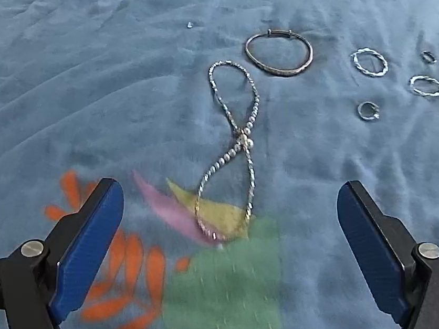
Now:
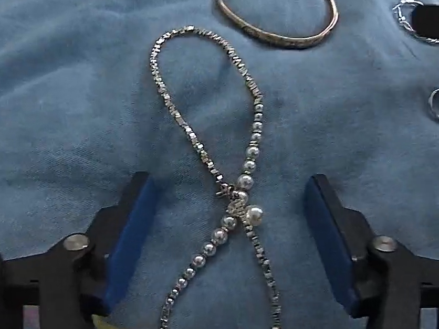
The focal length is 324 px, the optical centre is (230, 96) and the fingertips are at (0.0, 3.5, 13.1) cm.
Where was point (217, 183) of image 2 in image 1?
[234, 129]
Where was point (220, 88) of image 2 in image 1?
[240, 89]
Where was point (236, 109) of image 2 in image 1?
[247, 100]
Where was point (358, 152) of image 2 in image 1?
[306, 126]
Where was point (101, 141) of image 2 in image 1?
[183, 106]
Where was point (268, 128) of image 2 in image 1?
[260, 110]
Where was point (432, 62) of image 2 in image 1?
[367, 86]
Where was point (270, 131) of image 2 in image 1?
[261, 111]
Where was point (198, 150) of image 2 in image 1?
[227, 113]
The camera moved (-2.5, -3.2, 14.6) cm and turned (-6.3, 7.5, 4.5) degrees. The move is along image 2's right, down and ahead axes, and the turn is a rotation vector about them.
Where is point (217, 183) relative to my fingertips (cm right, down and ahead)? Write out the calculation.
Same point in image 1: (234, 129)
Lens distortion: small
With the camera's turn undone = (234, 129) rotated by (6.3, -7.5, -4.5) degrees = (193, 95)
Parallax in y = 95 − 183 = -88 px
Pixels from centre = 95 − 96 = -1 px
Depth = (focal length × move down − pixels from centre × move ahead) ÷ parallax = (324 × (-3.2) − (-1) × 14.6) ÷ (-88) = (-1036.8 − (-14.6)) ÷ (-88) = -1022.2 ÷ (-88) = 11.6 cm
Right of the camera = (x − centre x) × depth ÷ focal length = (217 − 230) × 11.6 ÷ 324 = -0.5 cm
Down from the camera = (y − centre y) × depth ÷ focal length = (183 − 96) × 11.6 ÷ 324 = 3.1 cm
Offset = (right, down, depth) − fingertips = (-0.5, 3.1, 11.6) − (0.0, 3.5, 13.1) = (-0.5, -0.4, -1.5) cm
Between the fingers? yes
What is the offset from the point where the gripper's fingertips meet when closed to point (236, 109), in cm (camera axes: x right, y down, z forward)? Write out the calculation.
Same point in image 1: (247, 100)
Lens distortion: small
With the camera's turn undone = (247, 100) rotated by (6.3, -7.5, -4.5) degrees = (203, 65)
Parallax in y = 65 − 109 = -44 px
Pixels from centre = 65 − 96 = -31 px
Depth = (focal length × move down − pixels from centre × move ahead) ÷ parallax = (324 × (-3.2) − (-31) × 14.6) ÷ (-44) = (-1036.8 − (-452.6)) ÷ (-44) = -584.2 ÷ (-44) = 13.3 cm
Right of the camera = (x − centre x) × depth ÷ focal length = (236 − 230) × 13.3 ÷ 324 = 0.2 cm
Down from the camera = (y − centre y) × depth ÷ focal length = (109 − 96) × 13.3 ÷ 324 = 0.5 cm
Offset = (right, down, depth) − fingertips = (0.2, 0.5, 13.3) − (0.0, 3.5, 13.1) = (0.2, -3.0, 0.2) cm
Between the fingers? no
